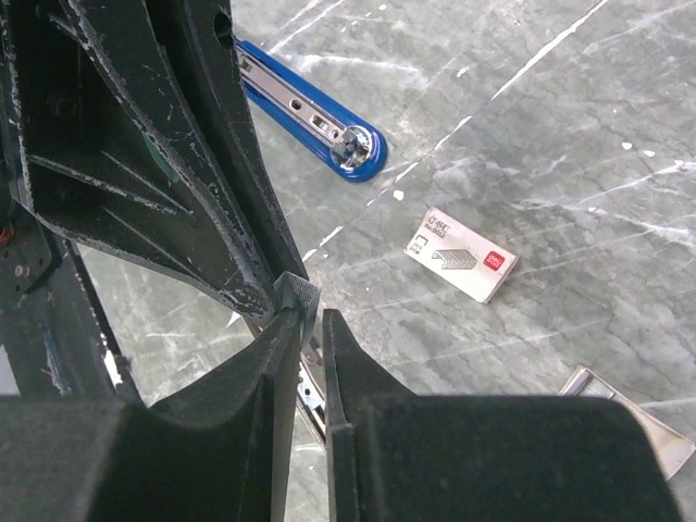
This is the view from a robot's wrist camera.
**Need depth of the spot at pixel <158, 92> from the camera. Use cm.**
11.1cm.

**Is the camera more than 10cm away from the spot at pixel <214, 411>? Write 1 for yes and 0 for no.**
0

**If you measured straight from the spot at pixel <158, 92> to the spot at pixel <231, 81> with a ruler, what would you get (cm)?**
2.1cm.

